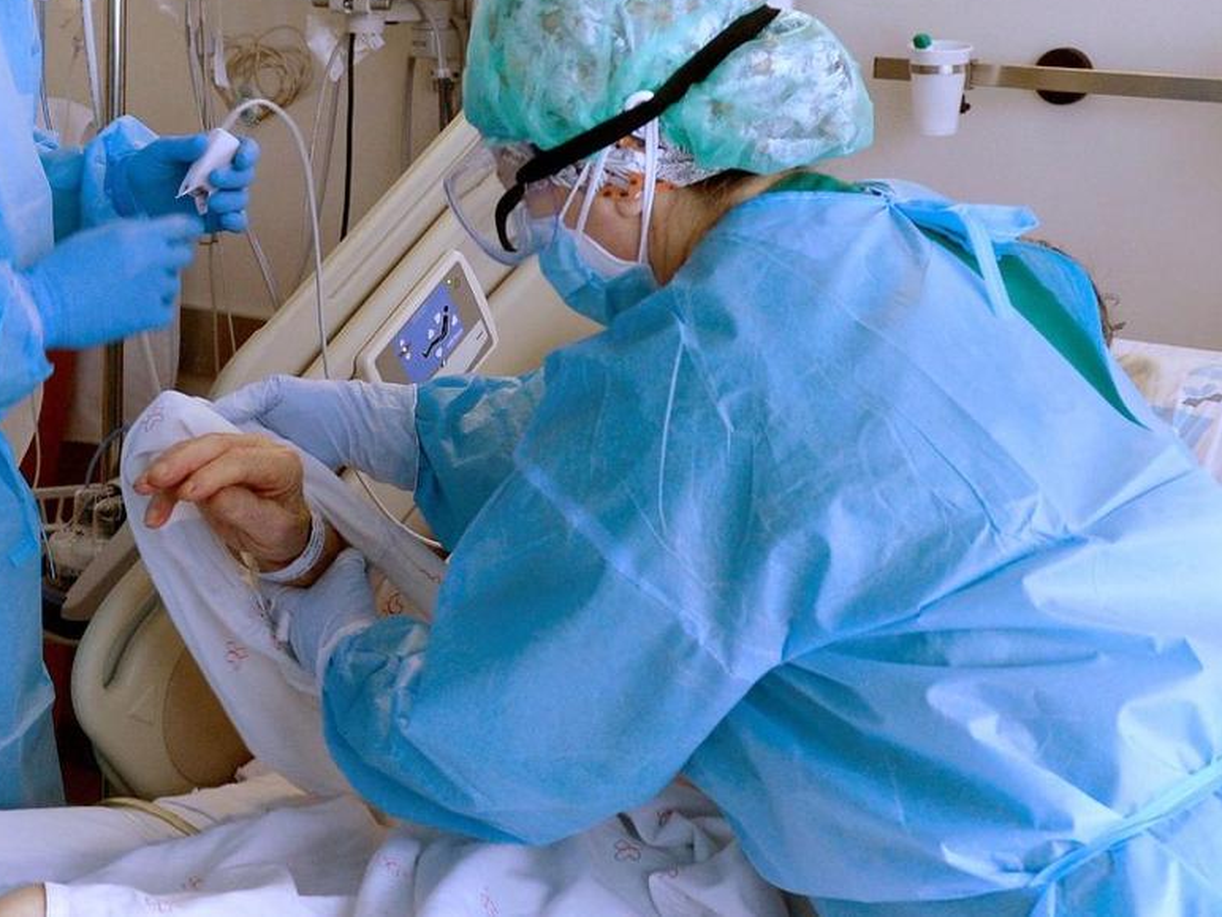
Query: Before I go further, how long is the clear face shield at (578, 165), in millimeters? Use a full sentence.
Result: End to end, the clear face shield at (578, 165) spans about 278 millimeters.
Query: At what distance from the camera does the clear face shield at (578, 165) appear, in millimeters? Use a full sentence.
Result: The distance between the lens and the clear face shield at (578, 165) is 1895 millimeters.
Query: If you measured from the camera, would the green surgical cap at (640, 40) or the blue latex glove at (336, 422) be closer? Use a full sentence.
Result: Looking at the green surgical cap at (640, 40) and the blue latex glove at (336, 422), what sits nearer the lens is the green surgical cap.
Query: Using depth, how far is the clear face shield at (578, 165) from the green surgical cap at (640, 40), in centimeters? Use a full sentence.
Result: The Euclidean distance from the clear face shield at (578, 165) to the green surgical cap at (640, 40) measures 10.3 centimeters.
